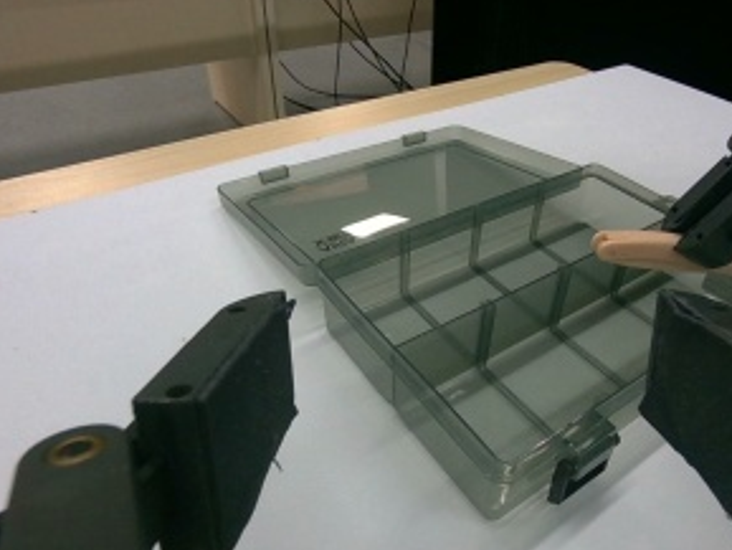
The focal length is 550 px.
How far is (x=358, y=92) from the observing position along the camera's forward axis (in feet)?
7.010

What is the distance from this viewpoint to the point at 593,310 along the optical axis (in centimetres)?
28.3

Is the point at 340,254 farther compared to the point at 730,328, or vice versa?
the point at 340,254

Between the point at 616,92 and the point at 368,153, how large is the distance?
0.294 metres

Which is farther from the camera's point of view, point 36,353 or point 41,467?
point 36,353

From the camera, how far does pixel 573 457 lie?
18.0 cm

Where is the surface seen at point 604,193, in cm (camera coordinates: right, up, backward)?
(14.8, 5.1, -32.8)

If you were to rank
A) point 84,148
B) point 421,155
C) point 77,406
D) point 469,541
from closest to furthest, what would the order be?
point 469,541, point 77,406, point 421,155, point 84,148

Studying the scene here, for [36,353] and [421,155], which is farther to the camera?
[421,155]

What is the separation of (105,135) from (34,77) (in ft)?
1.706

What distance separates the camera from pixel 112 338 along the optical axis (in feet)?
0.903

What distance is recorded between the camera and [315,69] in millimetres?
2281

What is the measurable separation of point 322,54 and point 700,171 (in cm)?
220.3

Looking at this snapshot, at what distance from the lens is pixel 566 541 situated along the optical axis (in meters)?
0.190

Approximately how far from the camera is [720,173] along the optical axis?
0.209 meters

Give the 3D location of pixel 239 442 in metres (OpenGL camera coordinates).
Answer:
(-0.017, -0.023, -0.078)

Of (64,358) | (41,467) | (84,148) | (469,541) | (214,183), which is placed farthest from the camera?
(84,148)

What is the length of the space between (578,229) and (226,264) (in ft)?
0.717

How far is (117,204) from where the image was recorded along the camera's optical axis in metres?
0.371

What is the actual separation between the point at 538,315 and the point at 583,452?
9.1 cm

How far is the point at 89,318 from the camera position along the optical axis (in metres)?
0.287

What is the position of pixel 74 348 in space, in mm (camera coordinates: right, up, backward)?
(-134, -34, -270)

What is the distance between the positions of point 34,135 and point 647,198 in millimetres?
2071
